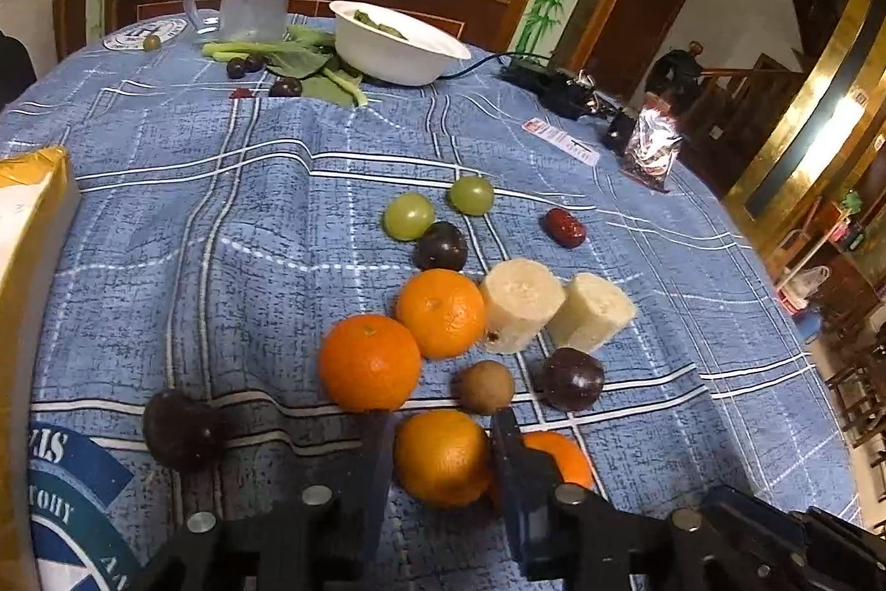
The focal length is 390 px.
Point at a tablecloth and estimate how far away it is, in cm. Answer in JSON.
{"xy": [223, 246], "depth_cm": 14.4}
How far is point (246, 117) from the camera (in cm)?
21.1
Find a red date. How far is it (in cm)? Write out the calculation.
Position in the image: (563, 227)
Edges: (546, 211), (580, 244)
Span in pixels = sqrt((580 - 546)**2 + (244 - 211)**2) = 47 px
Real span ~ 3.0 cm
Distance from the camera = focal length * real span / span in pixels = 390 * 3.0 / 47 = 24.9 cm
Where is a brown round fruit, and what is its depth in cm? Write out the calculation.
Position in the image: (486, 388)
Edges: (456, 401), (512, 375)
Span in pixels = sqrt((512 - 456)**2 + (401 - 375)**2) = 62 px
Real span ~ 2.3 cm
Distance from the camera = focal length * real span / span in pixels = 390 * 2.3 / 62 = 14.5 cm
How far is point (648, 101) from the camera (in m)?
0.35
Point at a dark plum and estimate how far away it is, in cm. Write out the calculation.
Position in the image: (572, 379)
Edges: (559, 410), (582, 352)
Span in pixels = sqrt((582 - 559)**2 + (410 - 352)**2) = 62 px
Real span ~ 2.6 cm
Distance from the camera = focal length * real span / span in pixels = 390 * 2.6 / 62 = 16.4 cm
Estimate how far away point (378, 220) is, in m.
0.20
